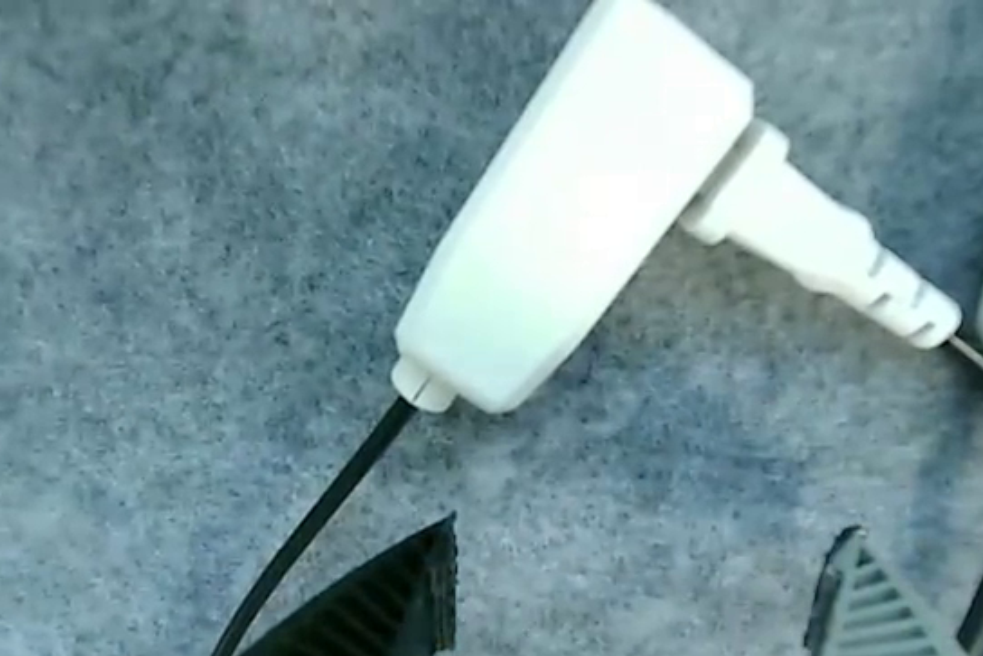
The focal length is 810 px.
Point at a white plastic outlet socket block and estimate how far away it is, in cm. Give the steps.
Pixel: (635, 112)
Edges: (488, 168), (631, 275)
Apparent size = √((631 - 488)² + (275 - 168)²) = 179 px
Physical size ≈ 2.1 cm
Depth = focal length · physical size / apparent size = 810 · 2.1 / 179 = 9.5 cm
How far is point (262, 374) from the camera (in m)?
0.142
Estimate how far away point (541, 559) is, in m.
0.143
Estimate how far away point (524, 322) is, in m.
0.102
